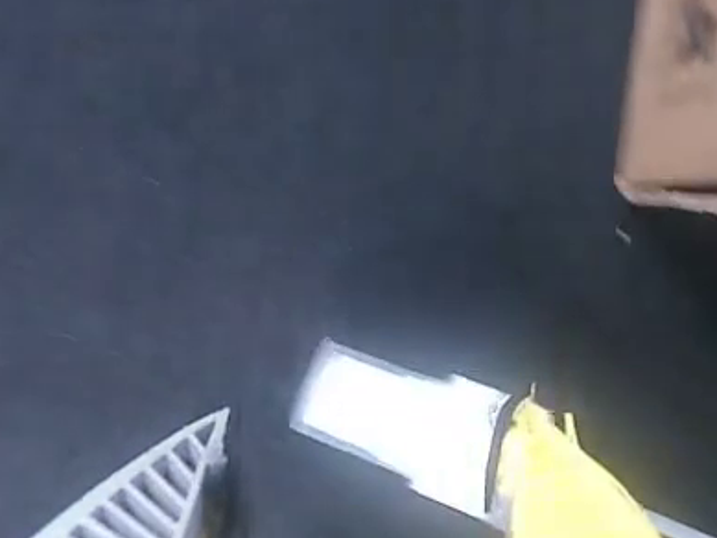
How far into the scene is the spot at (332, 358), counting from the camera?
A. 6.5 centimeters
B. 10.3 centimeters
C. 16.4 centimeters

C

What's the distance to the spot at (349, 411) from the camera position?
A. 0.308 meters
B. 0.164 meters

B

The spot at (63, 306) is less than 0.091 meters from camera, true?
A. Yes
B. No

B

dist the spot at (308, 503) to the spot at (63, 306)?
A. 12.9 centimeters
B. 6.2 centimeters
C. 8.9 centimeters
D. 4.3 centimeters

B

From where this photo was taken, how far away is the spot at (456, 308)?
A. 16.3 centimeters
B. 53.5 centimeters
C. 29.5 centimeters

A

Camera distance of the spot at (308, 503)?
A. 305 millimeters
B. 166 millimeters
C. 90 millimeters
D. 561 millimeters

B

